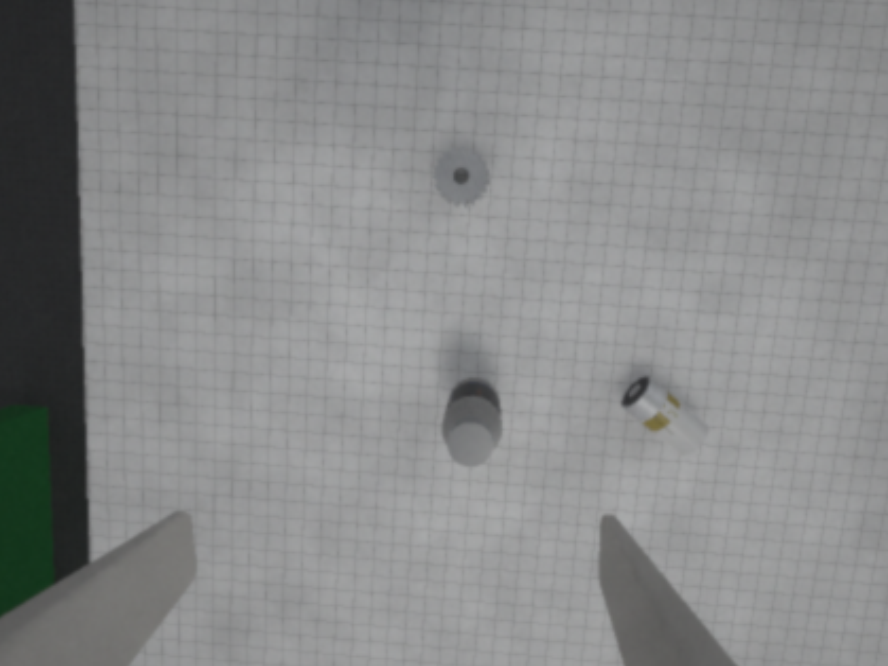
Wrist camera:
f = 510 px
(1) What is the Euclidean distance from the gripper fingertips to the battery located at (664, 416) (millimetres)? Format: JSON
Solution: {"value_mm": 326}
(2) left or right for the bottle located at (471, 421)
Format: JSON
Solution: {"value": "right"}
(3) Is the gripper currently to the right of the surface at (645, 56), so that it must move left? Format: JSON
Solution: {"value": false}
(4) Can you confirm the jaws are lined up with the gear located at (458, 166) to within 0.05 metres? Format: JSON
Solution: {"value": false}
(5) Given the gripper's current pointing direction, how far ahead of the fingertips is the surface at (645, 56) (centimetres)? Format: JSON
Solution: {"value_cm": 32.0}
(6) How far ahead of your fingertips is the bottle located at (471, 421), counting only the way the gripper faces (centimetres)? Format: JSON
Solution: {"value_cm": 21.5}
